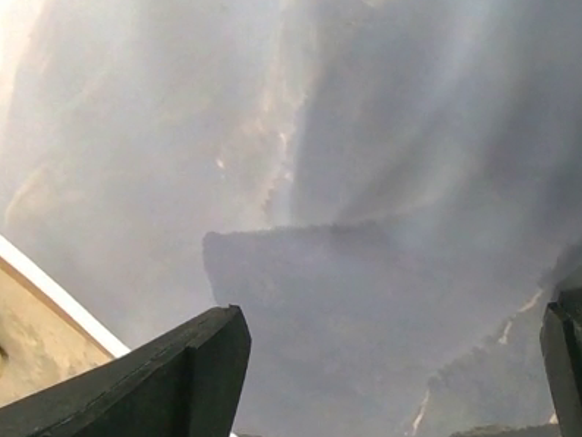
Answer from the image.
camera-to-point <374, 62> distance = 13.0 cm.
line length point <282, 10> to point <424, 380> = 11.0 cm.
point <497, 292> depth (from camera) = 14.8 cm.
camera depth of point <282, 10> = 13.5 cm.
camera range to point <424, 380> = 18.2 cm.
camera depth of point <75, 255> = 24.2 cm.
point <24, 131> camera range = 21.2 cm.
